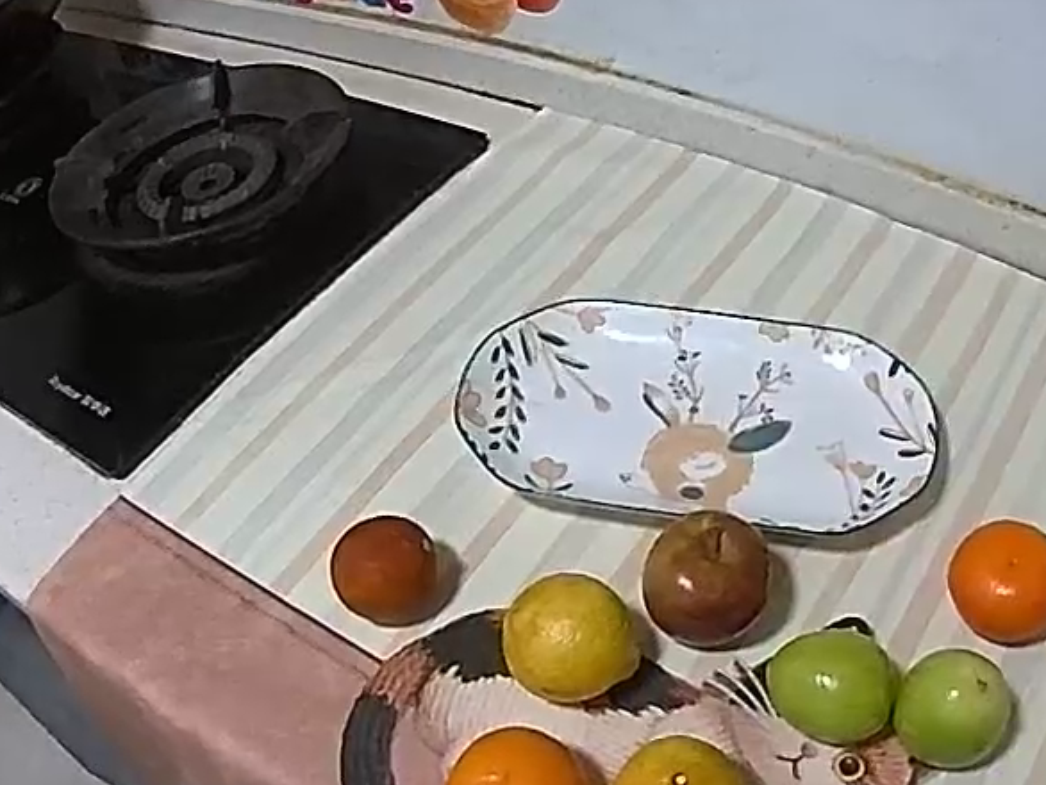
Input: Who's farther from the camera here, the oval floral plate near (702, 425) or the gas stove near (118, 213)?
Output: gas stove
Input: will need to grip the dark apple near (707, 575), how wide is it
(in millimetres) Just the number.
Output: 63
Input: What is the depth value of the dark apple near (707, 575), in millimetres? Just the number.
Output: 525
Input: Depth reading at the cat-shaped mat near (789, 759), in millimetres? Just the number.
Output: 523
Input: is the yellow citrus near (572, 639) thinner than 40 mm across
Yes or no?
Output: No
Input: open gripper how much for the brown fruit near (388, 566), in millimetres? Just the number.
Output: 65
